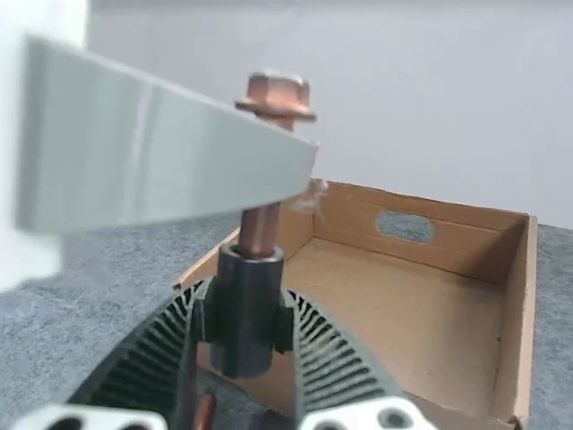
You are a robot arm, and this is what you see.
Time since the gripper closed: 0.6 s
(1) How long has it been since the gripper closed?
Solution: 0.6 s
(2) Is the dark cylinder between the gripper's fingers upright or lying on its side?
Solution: Upright
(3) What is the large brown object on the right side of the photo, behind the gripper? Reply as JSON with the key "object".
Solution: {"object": "cardboard box"}
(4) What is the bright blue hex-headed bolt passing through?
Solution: The hex-headed bolt is copper-coloured, not blue, and it passes through a pale grey piece.
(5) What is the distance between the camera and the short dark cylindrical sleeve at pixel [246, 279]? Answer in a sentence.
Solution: The z-distance from the camera to the short dark cylindrical sleeve at pixel [246, 279] is 10.9 cm.
